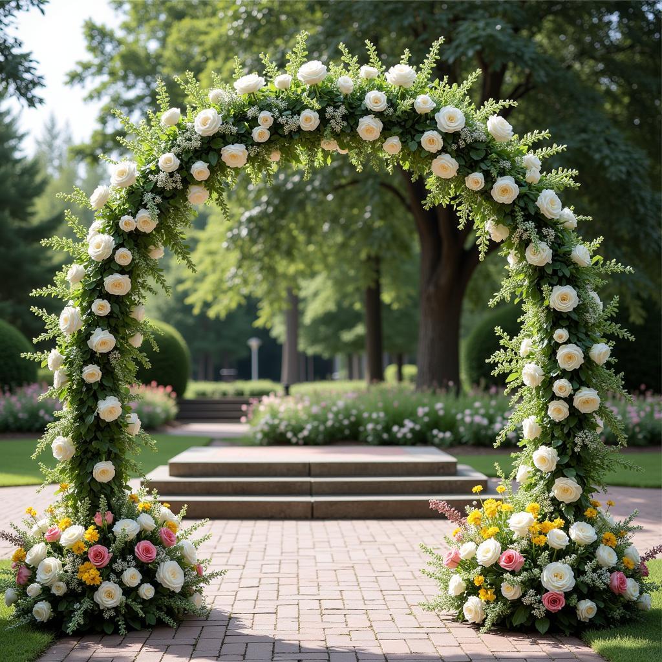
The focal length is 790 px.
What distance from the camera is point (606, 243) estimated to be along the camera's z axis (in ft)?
43.2

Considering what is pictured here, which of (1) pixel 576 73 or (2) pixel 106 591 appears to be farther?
(1) pixel 576 73

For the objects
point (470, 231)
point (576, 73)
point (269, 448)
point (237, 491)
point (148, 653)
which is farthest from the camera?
point (470, 231)

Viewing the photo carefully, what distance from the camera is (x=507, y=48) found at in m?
12.5

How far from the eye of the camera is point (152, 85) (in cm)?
2248

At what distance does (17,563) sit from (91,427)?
1.07m

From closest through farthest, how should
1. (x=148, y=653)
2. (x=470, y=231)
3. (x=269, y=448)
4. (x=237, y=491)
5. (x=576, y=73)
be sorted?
(x=148, y=653) < (x=237, y=491) < (x=269, y=448) < (x=576, y=73) < (x=470, y=231)

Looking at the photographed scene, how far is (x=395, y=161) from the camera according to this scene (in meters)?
5.70

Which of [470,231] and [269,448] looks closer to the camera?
[269,448]

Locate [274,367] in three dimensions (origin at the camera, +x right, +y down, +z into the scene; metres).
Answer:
(-4.71, 3.04, 65.81)

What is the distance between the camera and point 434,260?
16344 millimetres

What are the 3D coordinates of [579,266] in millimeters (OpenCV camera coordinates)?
(1721, -450, 5469)

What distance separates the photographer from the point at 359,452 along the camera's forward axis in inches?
440

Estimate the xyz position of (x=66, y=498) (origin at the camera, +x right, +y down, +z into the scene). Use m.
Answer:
(-1.86, 1.18, 5.57)

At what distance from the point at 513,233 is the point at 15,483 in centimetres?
832

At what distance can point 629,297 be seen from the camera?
1344 centimetres

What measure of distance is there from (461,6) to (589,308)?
9.77 meters

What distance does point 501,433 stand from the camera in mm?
5465

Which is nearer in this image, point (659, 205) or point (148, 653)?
point (148, 653)

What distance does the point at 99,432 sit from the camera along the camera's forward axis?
17.9ft

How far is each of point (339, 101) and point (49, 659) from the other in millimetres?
4045

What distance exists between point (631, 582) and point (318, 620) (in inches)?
83.7

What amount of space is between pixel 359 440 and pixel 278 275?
5.89 m
